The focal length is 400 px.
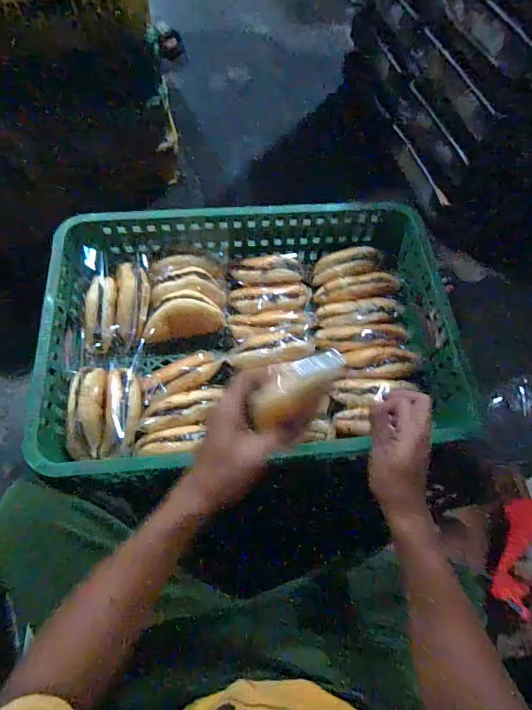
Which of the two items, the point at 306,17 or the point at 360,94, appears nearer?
the point at 360,94

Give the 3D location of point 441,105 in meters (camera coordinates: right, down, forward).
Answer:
(0.456, -0.647, 1.028)

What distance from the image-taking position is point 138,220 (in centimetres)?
68.5

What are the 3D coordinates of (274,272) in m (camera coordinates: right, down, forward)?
(0.016, -0.146, 0.700)

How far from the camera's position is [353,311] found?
0.70 meters

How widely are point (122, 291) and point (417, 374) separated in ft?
1.66

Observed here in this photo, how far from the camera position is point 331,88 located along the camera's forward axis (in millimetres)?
1299

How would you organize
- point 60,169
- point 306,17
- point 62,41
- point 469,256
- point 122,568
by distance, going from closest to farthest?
point 122,568
point 62,41
point 60,169
point 469,256
point 306,17

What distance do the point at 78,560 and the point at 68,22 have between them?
3.357ft

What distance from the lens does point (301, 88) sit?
1319 millimetres

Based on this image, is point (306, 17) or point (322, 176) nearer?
point (322, 176)

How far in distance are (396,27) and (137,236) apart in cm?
99.3

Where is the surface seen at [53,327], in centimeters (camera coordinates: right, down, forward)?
(-31.1, -4.0, 58.0)

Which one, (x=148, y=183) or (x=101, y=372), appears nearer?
(x=101, y=372)

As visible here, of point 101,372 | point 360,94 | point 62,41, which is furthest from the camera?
point 360,94

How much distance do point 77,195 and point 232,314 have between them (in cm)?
68.6

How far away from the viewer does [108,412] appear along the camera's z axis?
1.935 feet

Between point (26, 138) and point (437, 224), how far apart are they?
1.10 metres

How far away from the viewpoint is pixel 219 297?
0.71m

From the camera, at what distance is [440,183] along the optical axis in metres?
1.10

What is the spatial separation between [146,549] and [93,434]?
10.10 inches

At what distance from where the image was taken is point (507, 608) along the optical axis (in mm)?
598

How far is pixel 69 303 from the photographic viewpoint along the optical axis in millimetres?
631
